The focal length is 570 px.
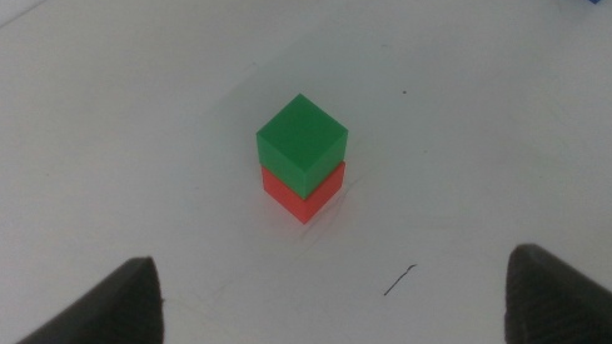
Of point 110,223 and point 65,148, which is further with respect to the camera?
point 65,148

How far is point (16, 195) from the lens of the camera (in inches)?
20.62

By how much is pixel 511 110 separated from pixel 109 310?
520 mm

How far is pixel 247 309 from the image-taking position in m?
0.469

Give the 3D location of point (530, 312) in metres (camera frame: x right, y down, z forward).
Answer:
(0.042, 0.026, 0.107)

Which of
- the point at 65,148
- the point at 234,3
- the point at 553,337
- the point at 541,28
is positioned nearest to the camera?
the point at 553,337

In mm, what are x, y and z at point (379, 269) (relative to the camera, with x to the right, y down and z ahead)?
(63, 83, 483)

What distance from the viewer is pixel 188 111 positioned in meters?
0.570

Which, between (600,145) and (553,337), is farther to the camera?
(600,145)

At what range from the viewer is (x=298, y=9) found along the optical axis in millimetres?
638

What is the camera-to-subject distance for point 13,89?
0.580 m

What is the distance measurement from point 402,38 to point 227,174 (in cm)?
24.3

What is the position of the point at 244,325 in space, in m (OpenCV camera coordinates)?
(-0.049, 0.124, 0.462)

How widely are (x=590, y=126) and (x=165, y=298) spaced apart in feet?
1.382

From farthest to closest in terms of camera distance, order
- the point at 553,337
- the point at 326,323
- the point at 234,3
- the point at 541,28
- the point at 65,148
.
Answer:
the point at 234,3, the point at 541,28, the point at 65,148, the point at 326,323, the point at 553,337

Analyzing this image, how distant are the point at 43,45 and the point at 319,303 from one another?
0.400 metres

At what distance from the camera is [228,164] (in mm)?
537

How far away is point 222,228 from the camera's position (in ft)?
1.655

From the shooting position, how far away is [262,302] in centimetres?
47.1

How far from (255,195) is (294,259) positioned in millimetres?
71

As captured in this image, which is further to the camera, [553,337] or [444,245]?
[444,245]

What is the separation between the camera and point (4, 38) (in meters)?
0.608

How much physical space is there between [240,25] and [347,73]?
13.6 cm
